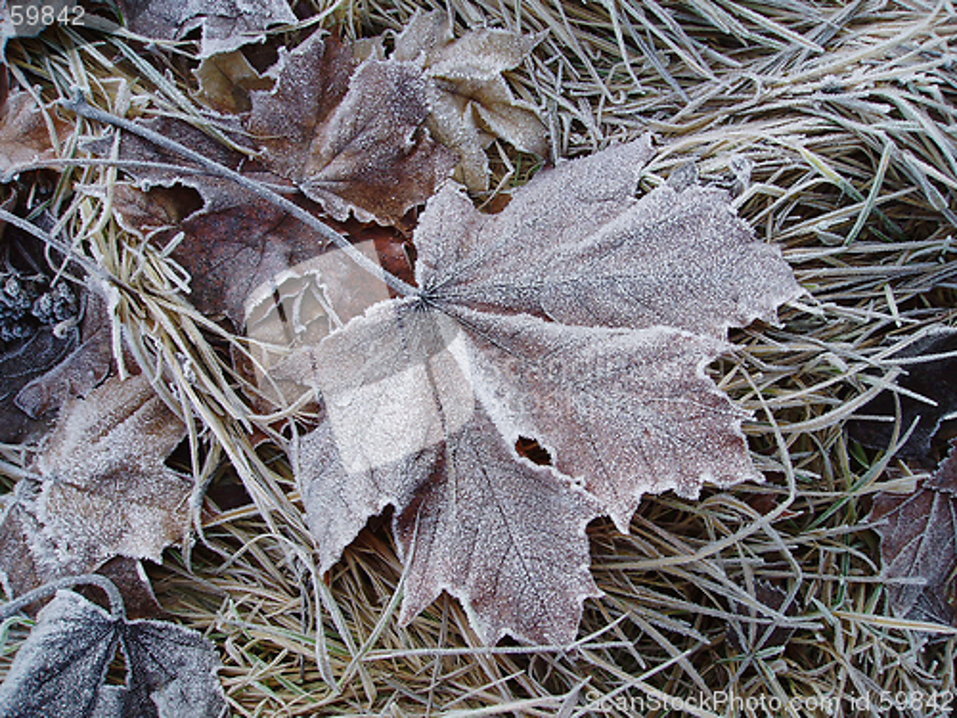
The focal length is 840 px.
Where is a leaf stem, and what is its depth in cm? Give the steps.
Position in the image: (244, 182)
Edge pixels: (75, 94), (420, 293)
Span in the image = √((420 - 75)² + (293 - 94)²) = 398 px
True span ≈ 9.1 cm
Depth = focal length × true span / span in the image = 840 × 9.1 / 398 = 19.2 cm
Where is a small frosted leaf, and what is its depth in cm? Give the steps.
Position in the image: (351, 131)
Edge pixels: (276, 75), (431, 194)
Span in the image = √((431 - 276)² + (194 - 75)²) = 195 px
True span ≈ 4.6 cm
Depth = focal length × true span / span in the image = 840 × 4.6 / 195 = 19.8 cm
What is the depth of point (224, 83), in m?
0.201
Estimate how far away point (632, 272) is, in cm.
18.1
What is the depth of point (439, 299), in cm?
18.6
